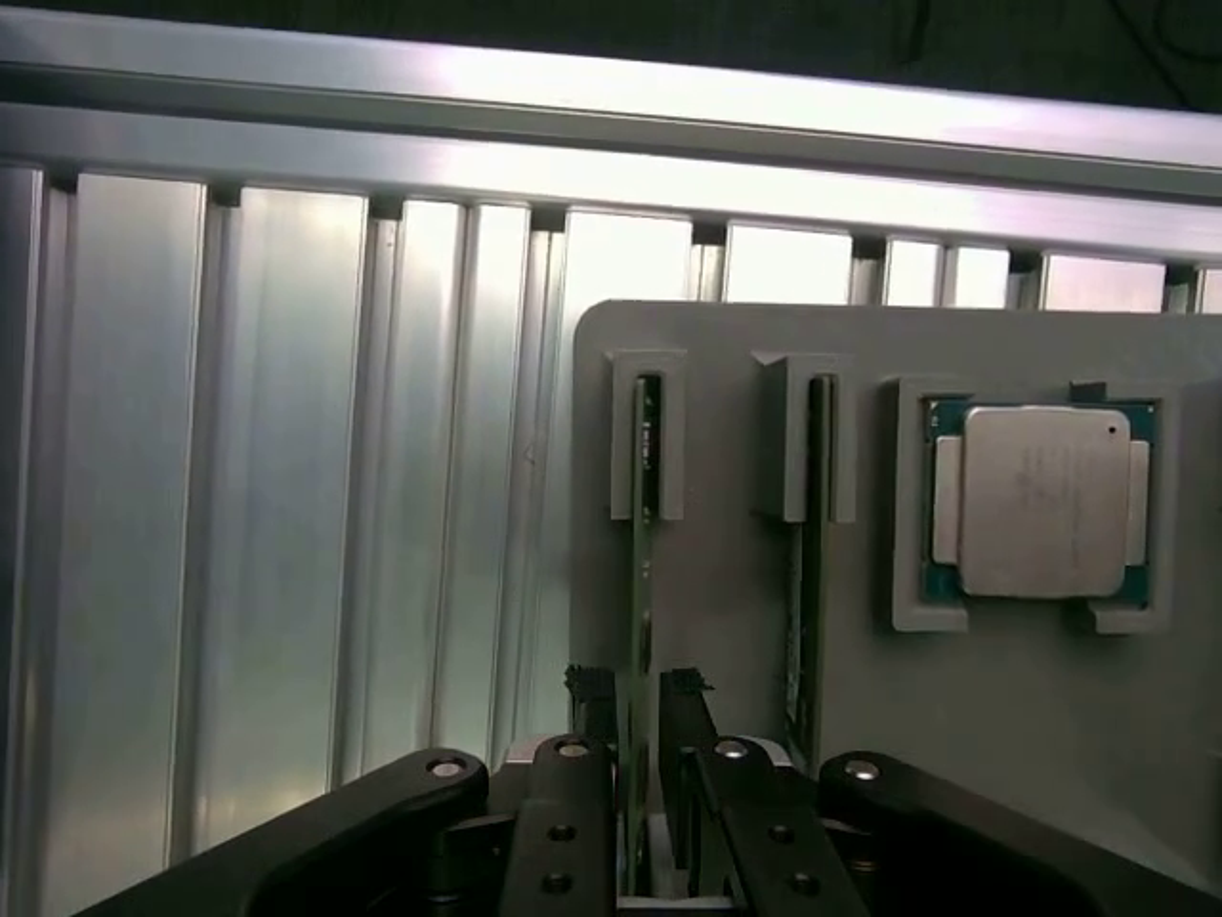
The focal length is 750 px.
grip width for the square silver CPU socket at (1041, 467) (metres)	0.038
